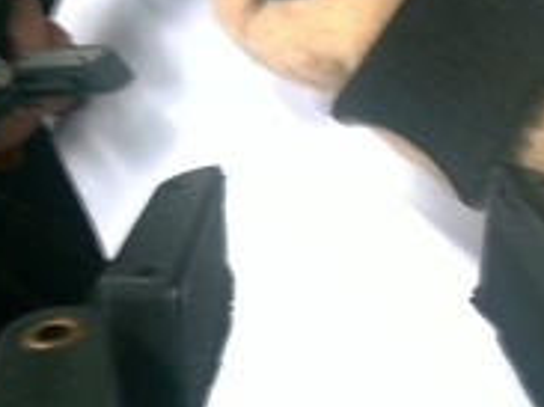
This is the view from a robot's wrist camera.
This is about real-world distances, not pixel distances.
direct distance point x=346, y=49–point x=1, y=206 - 0.311 m.
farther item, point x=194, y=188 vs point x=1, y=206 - Point x=1, y=206.
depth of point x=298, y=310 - 0.184 m.
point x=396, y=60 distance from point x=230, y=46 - 0.135 m.
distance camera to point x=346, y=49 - 0.149 m.
